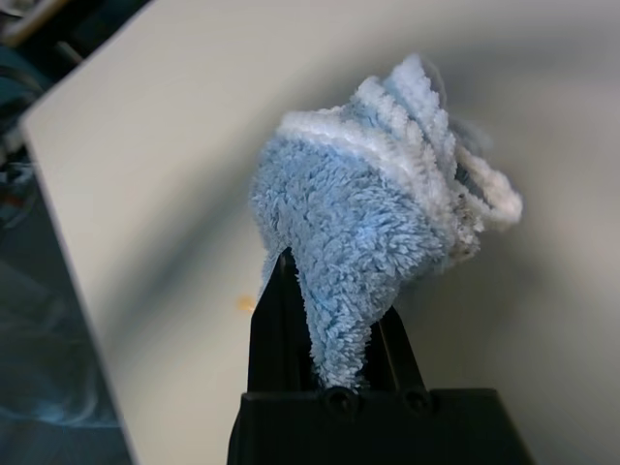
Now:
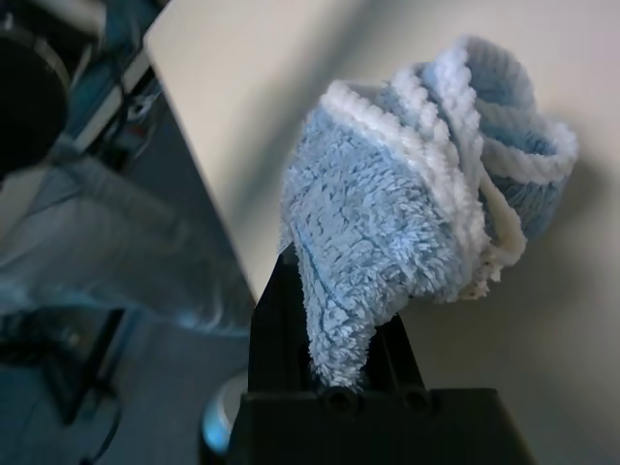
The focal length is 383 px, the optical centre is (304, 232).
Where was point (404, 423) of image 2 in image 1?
on the gripper
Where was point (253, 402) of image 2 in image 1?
on the gripper
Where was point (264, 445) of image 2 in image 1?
on the gripper
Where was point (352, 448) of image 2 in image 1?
on the gripper
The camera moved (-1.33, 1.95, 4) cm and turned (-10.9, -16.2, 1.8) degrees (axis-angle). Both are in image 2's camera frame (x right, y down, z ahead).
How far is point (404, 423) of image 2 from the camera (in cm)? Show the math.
Match in image 1: it moves with the camera, so can't triangulate
Depth ≈ 6.5 cm
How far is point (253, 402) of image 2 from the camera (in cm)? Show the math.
Match in image 1: it moves with the camera, so can't triangulate
Depth ≈ 6.6 cm
